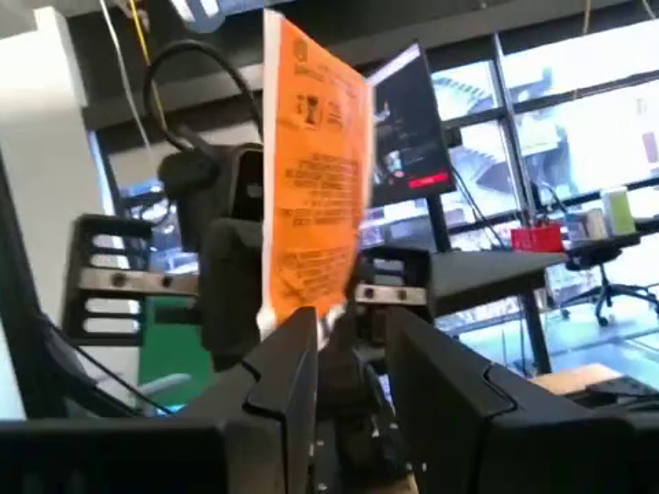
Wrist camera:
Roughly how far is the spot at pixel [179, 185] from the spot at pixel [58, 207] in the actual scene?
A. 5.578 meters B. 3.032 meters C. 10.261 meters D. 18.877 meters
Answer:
B.
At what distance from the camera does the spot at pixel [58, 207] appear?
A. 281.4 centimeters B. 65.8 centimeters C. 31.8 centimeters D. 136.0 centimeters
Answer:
A.
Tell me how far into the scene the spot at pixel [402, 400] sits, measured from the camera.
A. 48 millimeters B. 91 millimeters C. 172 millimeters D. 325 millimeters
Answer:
B.
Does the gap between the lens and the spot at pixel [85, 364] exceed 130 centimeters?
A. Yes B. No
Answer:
B.
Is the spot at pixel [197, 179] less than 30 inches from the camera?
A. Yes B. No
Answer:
A.
